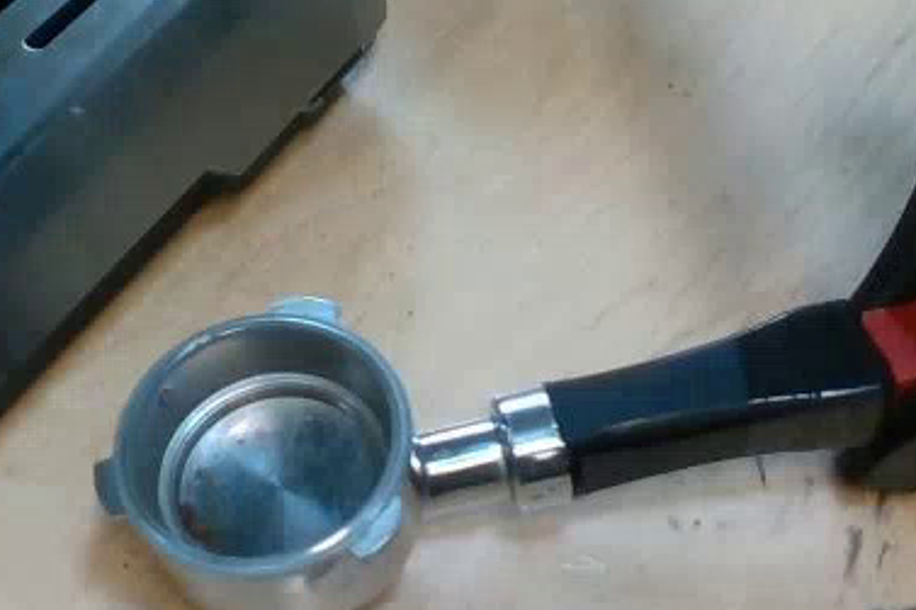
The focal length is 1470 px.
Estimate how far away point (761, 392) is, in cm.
30.4
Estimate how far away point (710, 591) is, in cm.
32.3
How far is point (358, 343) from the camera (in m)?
0.301
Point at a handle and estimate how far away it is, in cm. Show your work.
Pixel: (798, 382)
Edge pixels: (570, 450), (883, 361)
Span in the image = sqrt((883 - 570)**2 + (450 - 361)**2) = 325 px
Actual span ~ 6.9 cm
Depth = focal length * actual span / span in the image = 1470 * 6.9 / 325 = 31.2 cm
